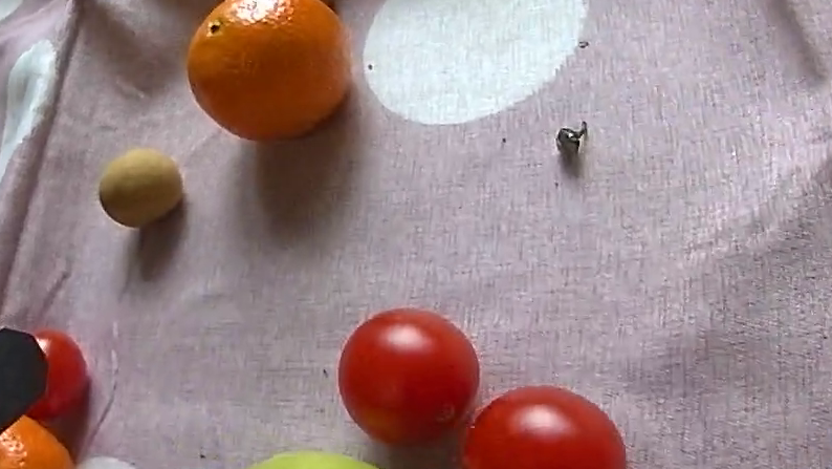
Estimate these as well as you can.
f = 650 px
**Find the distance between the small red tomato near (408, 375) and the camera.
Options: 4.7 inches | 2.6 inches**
4.7 inches

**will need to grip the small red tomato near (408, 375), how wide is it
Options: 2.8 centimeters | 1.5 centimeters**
2.8 centimeters

